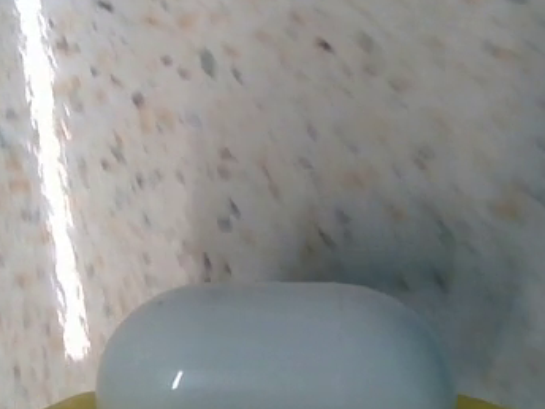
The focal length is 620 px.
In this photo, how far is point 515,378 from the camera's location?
0.406 feet

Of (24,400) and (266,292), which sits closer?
(266,292)

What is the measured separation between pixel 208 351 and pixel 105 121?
0.189 feet

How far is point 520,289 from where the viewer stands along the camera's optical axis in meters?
0.118

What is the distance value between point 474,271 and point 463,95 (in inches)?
1.32

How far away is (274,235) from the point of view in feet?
0.382

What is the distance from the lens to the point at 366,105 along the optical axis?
10.8 centimetres

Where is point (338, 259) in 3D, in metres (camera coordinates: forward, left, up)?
(0.117, -0.012, -0.010)

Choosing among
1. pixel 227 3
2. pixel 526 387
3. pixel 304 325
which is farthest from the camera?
pixel 526 387

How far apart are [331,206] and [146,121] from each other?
3.7 cm

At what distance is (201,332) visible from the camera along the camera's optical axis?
0.226ft

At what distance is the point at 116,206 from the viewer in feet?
0.380

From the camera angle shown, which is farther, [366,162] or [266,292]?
[366,162]

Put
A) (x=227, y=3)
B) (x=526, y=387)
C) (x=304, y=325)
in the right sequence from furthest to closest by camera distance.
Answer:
(x=526, y=387) → (x=227, y=3) → (x=304, y=325)

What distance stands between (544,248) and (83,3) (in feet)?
0.305

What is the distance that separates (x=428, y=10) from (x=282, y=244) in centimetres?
4.9

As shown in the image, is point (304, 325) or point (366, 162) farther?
point (366, 162)

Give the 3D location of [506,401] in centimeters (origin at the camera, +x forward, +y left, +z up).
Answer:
(12.6, -4.7, -4.0)

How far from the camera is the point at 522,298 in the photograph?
0.118 metres

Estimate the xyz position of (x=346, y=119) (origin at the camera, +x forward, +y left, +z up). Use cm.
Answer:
(10.9, -1.3, 1.5)

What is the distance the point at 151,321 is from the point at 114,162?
49mm

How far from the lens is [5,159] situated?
11.4 cm

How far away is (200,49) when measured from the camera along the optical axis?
0.106 meters
